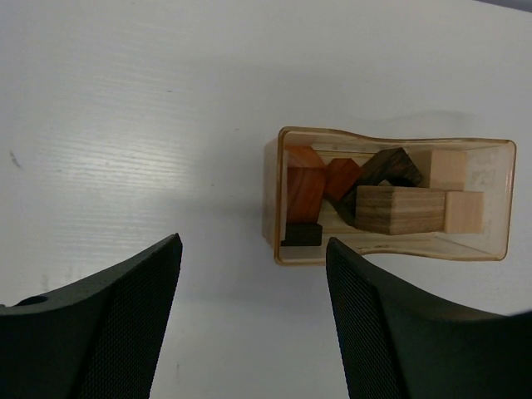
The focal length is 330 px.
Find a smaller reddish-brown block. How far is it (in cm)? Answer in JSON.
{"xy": [344, 172], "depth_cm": 22.5}
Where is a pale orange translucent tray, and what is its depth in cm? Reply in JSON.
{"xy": [490, 157], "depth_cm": 27.7}
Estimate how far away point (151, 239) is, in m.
0.24
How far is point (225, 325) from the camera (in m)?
0.25
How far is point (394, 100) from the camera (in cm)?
25.8
